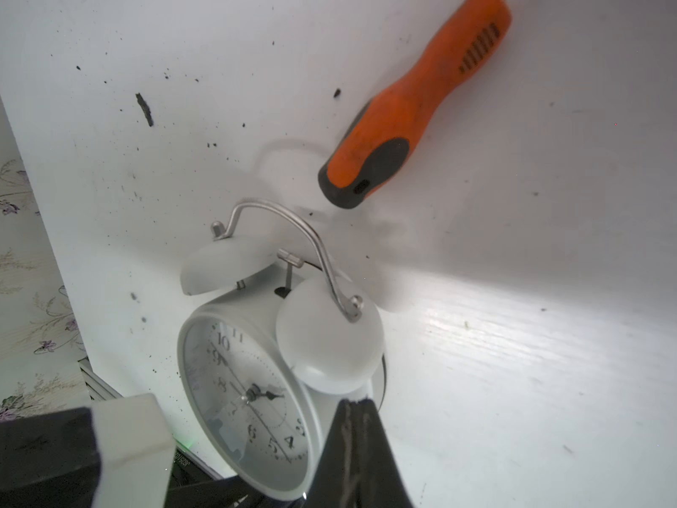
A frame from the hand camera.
Question: Distance of pixel (23, 162) from the lens? (Unit: mm)
Answer: 441

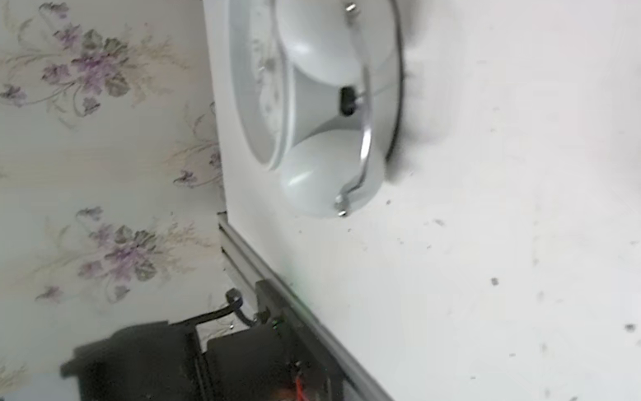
Question: Distance of pixel (485, 360) from the lens? (Unit: mm)
Answer: 227

